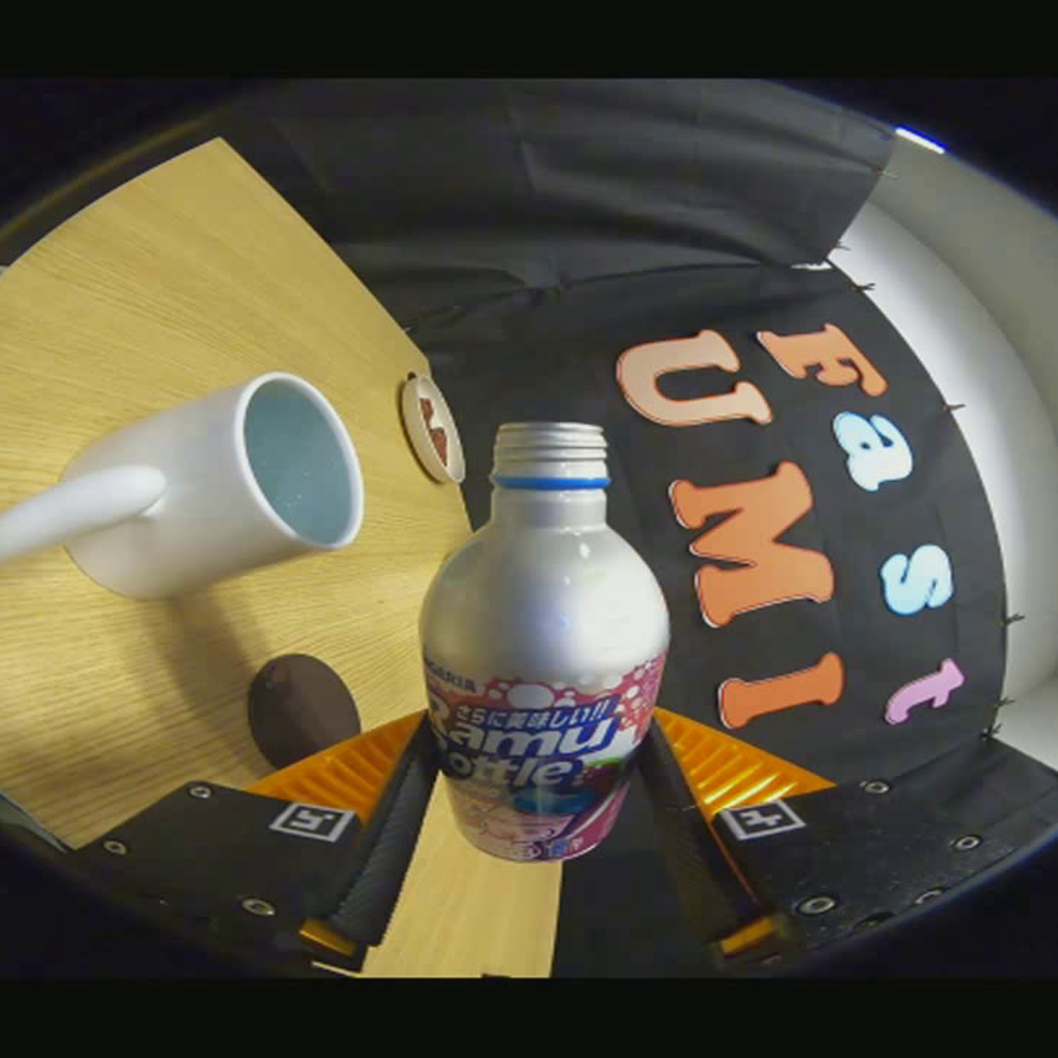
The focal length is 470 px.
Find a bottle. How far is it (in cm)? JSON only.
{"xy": [544, 647], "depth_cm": 10.0}
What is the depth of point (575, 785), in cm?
11.3
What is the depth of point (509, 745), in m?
0.108
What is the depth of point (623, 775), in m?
0.123
